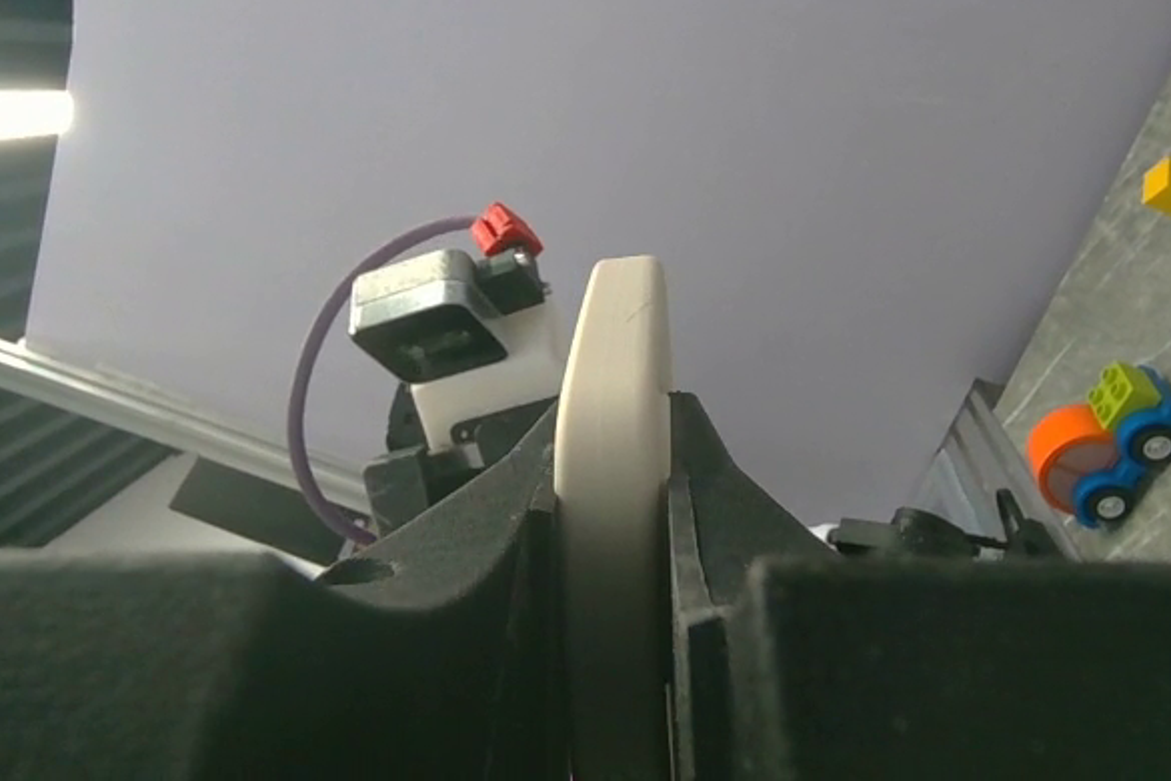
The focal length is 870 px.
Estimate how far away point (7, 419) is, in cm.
295.7
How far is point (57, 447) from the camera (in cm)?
321.7
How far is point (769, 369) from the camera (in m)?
0.795
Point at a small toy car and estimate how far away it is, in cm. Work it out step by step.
Location: (1111, 439)
Endpoints: (1049, 503), (1168, 384)
Span in pixels = √((1168 - 1049)² + (503 - 384)²) = 168 px
Actual span ≈ 9.9 cm
Depth = focal length × actual span / span in pixels = 870 × 9.9 / 168 = 51.3 cm
